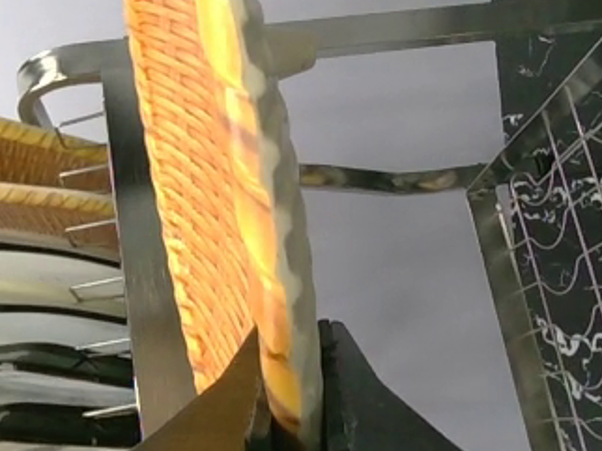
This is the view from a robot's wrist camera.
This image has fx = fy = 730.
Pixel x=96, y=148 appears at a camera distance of 392 millimetres.
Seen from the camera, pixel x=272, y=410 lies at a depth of 92 millimetres.
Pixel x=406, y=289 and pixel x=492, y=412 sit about 166 millimetres from each other.
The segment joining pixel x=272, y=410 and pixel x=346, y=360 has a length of 19 millimetres.
